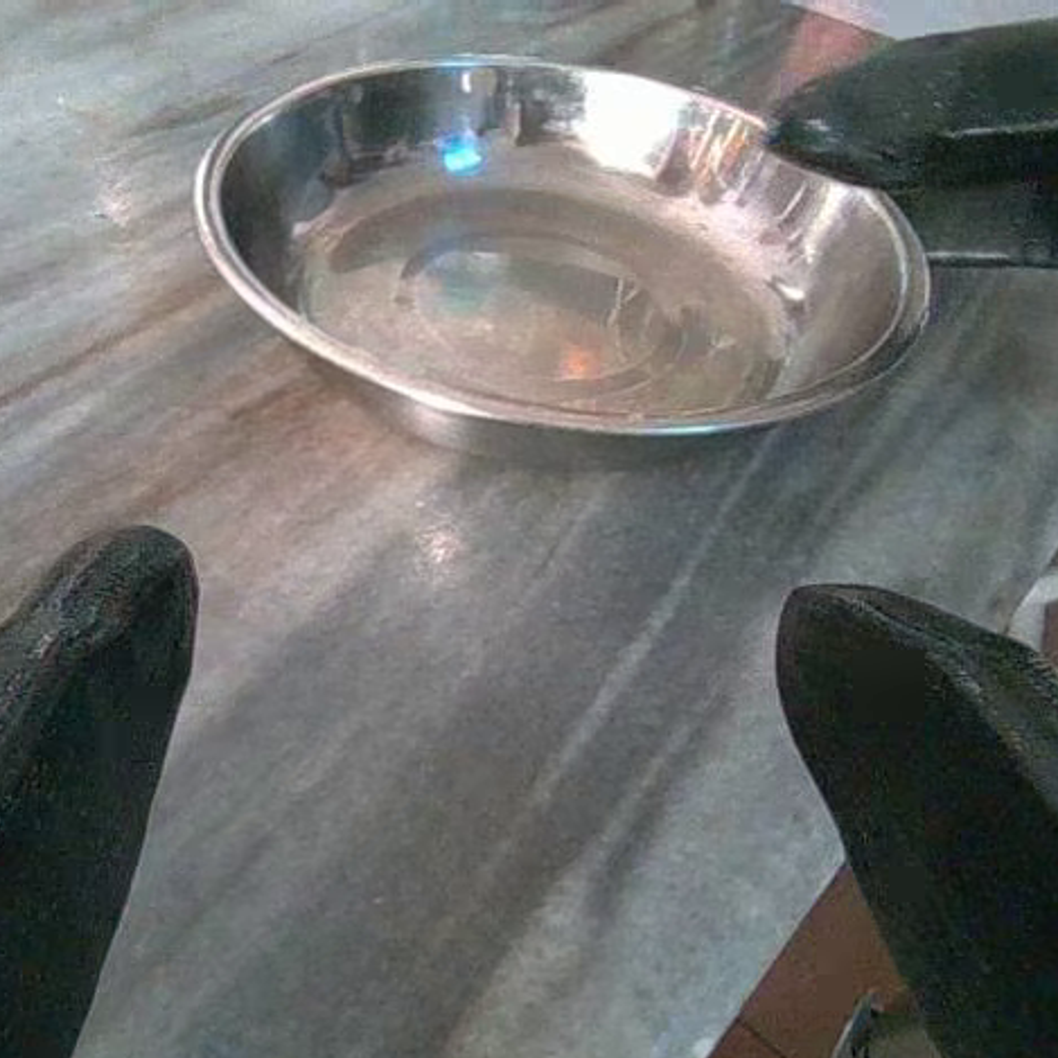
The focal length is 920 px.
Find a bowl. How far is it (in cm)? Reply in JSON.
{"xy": [567, 247], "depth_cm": 22.4}
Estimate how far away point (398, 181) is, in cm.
23.4
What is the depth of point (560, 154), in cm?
24.8
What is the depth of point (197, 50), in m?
0.28
